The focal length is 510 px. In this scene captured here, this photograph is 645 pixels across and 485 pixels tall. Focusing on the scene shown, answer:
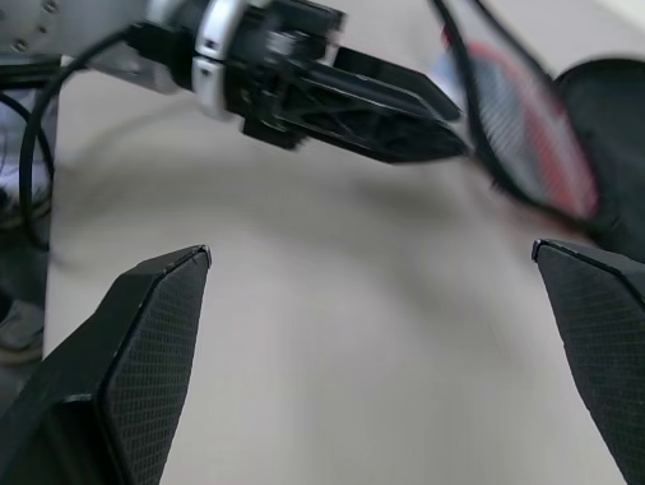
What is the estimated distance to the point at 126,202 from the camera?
284mm

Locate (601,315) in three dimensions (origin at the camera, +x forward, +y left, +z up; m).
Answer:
(0.082, -0.045, -0.012)

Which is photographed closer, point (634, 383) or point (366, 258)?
point (634, 383)

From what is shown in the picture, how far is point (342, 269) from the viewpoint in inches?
10.62

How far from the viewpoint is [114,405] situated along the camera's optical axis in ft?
0.202

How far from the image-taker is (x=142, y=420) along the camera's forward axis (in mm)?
69

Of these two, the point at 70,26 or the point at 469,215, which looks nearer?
the point at 70,26

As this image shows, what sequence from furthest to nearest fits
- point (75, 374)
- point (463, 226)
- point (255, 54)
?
point (463, 226) > point (255, 54) > point (75, 374)

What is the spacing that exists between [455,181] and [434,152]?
109 millimetres

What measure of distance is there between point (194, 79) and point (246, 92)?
2.7 cm

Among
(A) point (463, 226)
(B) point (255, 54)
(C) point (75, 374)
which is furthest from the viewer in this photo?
(A) point (463, 226)

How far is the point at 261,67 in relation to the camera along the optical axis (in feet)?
0.688

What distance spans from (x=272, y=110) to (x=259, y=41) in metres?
0.030

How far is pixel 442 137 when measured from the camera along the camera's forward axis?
8.21 inches

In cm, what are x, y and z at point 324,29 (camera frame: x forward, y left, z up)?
(21.3, -0.1, 9.2)

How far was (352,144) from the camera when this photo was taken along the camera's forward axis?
0.724 ft

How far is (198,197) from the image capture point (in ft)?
0.949

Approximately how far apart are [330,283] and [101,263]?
4.70 inches

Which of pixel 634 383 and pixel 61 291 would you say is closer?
pixel 634 383

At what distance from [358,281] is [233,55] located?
12.8 cm

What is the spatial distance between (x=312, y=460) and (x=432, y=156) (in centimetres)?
13.6

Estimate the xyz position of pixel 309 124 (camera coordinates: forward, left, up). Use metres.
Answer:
(0.218, 0.006, 0.052)

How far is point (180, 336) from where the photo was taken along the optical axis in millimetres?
86
